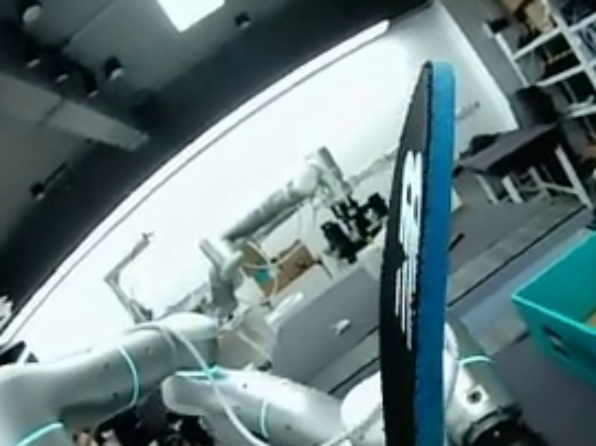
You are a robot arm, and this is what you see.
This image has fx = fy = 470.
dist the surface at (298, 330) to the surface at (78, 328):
3.89 m
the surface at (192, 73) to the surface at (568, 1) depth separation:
1.88 m
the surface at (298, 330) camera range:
2.31 m
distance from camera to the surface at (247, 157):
5.01 m
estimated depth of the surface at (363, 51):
4.92 m
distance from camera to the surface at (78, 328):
5.04 m
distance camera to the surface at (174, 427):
2.32 m
